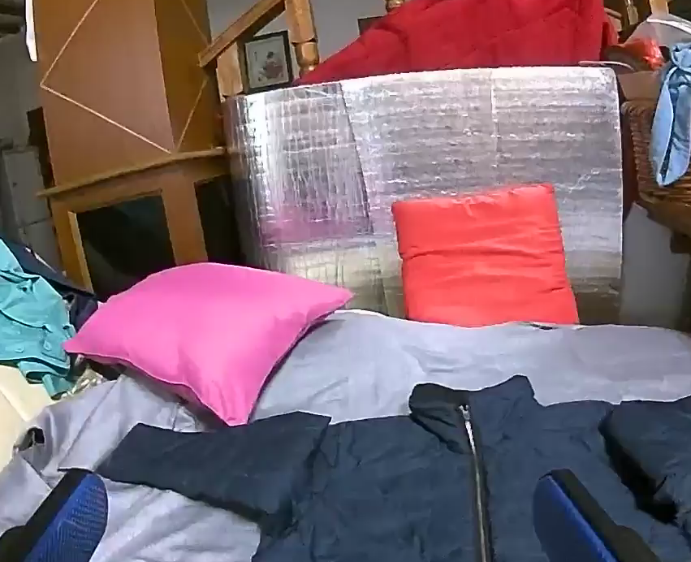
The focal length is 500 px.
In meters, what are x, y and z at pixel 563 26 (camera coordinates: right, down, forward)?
(0.556, -0.656, 1.062)

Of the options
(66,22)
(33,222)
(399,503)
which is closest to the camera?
(399,503)

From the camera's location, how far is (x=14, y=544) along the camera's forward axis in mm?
67

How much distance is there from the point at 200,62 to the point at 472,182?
798 millimetres

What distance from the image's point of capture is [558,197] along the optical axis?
117.9 centimetres

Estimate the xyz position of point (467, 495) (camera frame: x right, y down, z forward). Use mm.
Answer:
(144, 245, 527)

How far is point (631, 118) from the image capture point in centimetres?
95.1

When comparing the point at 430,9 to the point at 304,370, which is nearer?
the point at 304,370

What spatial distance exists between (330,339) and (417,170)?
542 mm

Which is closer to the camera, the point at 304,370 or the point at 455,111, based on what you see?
the point at 304,370

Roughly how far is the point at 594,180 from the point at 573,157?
0.081 meters

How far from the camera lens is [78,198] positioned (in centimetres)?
112.4

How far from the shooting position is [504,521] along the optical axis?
1.538 feet

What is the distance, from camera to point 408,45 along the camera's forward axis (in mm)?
1137

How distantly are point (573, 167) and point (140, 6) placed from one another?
1123mm

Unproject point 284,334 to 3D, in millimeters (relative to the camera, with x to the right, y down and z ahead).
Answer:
(-102, 89, 825)

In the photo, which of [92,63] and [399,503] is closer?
[399,503]

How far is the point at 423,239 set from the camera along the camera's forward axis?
1.183 metres

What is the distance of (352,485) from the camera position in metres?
0.575

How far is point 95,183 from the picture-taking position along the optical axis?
1.105m

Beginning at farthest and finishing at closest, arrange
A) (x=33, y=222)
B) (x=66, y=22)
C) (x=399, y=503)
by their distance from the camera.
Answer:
(x=33, y=222) → (x=66, y=22) → (x=399, y=503)

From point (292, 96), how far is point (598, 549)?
4.105 ft

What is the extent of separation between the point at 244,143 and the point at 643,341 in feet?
3.456
